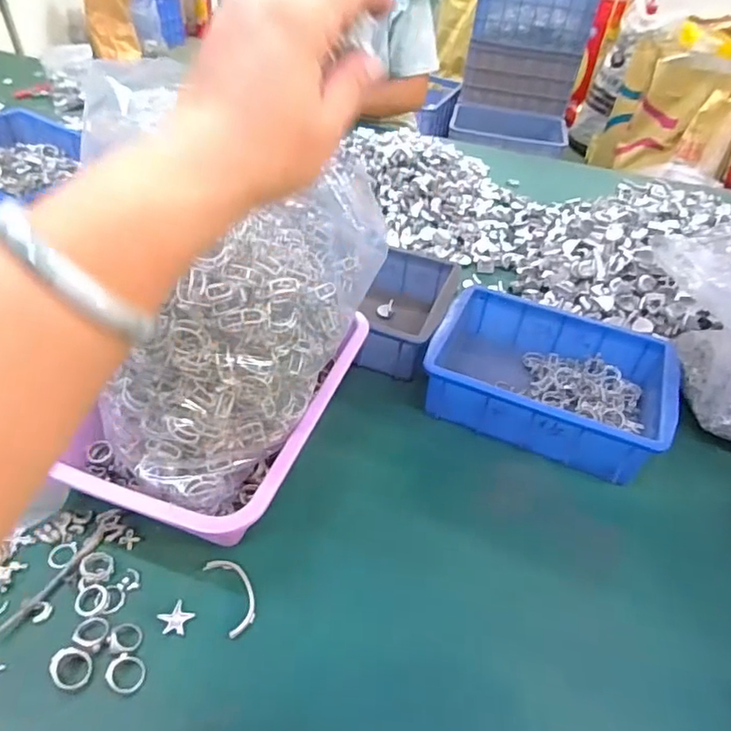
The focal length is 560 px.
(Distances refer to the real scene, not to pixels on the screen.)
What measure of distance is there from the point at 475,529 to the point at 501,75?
241.2cm

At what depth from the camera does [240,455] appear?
1.488 feet

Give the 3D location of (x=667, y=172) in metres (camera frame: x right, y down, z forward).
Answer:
(0.734, -0.471, 1.357)

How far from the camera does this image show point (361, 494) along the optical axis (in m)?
0.536

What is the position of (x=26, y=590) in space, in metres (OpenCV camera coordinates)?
(-0.263, 0.175, 0.432)

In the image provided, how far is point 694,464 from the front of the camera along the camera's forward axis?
0.582 m

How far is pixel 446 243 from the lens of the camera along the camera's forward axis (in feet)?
2.767

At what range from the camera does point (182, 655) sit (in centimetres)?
41.0

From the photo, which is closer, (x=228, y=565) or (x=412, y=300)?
(x=228, y=565)

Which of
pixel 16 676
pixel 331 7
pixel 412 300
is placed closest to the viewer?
pixel 331 7

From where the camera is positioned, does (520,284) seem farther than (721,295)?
Yes

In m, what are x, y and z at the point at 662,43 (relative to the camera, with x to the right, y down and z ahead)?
(1.181, -1.283, 2.218)

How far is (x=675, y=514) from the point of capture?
549 millimetres

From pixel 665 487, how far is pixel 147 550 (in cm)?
49.9

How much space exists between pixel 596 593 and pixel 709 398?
25.4 centimetres

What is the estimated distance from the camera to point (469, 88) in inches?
100.08

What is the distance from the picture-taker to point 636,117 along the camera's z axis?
2.220m

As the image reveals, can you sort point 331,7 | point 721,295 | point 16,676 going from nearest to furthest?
point 331,7, point 16,676, point 721,295

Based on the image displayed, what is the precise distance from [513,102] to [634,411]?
223.3 cm

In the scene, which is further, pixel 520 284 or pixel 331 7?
pixel 520 284

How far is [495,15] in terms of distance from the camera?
2314 millimetres

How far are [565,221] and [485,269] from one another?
0.590 ft

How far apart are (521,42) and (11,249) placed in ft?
8.573
